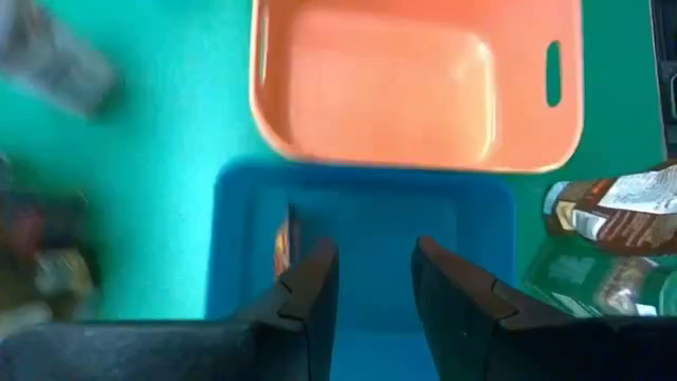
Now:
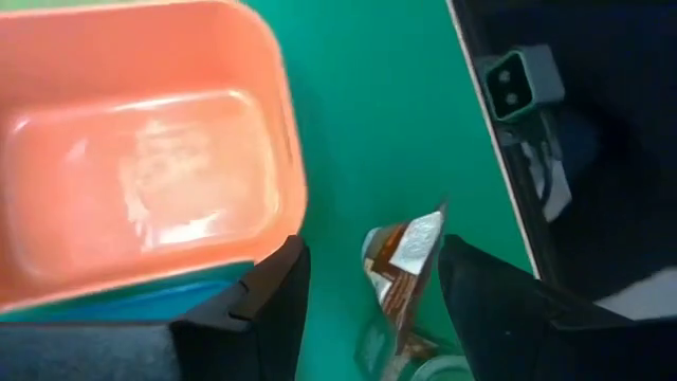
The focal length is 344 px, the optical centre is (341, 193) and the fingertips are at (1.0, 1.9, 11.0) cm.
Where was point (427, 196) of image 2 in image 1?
[607, 165]
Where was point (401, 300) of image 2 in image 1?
[627, 230]
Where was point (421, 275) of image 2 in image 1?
[663, 212]
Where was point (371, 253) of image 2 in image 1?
[569, 197]
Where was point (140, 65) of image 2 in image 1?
out of view
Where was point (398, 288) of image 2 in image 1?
[617, 222]
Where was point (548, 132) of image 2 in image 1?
out of view
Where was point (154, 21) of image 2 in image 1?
out of view
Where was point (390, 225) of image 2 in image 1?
[586, 180]
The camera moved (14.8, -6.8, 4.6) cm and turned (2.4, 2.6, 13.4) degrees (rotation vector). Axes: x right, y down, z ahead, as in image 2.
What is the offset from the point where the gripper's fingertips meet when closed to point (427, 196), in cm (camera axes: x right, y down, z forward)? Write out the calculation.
Same point in image 1: (607, 165)
Lens distortion: small
Corrected for the turn = (607, 165) rotated by (-2.4, -2.6, -13.4) degrees = (570, 123)
Shift in x = 570 − 427 = 143 px
Pixels from centre = 570 − 341 = 229 px
Depth = (focal length × move right − pixels from centre × move ahead) / shift = (344 × 14.8 − 229 × 4.6) / 143 = (5091.2 − 1053.4) / 143 = 4037.8 / 143 = 28.2 cm
Right of the camera = (x − centre x) × depth / focal length = (427 − 341) × 28.2 / 344 = 7.0 cm
Down from the camera = (y − centre y) × depth / focal length = (196 − 193) × 28.2 / 344 = 0.2 cm
Offset = (right, down, depth) − fingertips = (7.0, 0.2, 28.2) − (1.0, 1.9, 11.0) = (6.0, -1.7, 17.2) cm
Between the fingers? no
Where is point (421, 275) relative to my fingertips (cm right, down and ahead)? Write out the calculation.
Same point in image 1: (663, 212)
Lens distortion: small
Corrected for the turn = (663, 212) rotated by (-2.4, -2.6, -13.4) degrees = (632, 155)
Shift in x = 632 − 421 = 211 px
Pixels from centre = 632 − 341 = 291 px
Depth = (focal length × move right − pixels from centre × move ahead) / shift = (344 × 14.8 − 291 × 4.6) / 211 = (5091.2 − 1338.6) / 211 = 3752.6 / 211 = 17.8 cm
Right of the camera = (x − centre x) × depth / focal length = (421 − 341) × 17.8 / 344 = 4.1 cm
Down from the camera = (y − centre y) × depth / focal length = (275 − 193) × 17.8 / 344 = 4.2 cm
Offset = (right, down, depth) − fingertips = (4.1, 4.2, 17.8) − (1.0, 1.9, 11.0) = (3.1, 2.3, 6.8) cm
Between the fingers? no
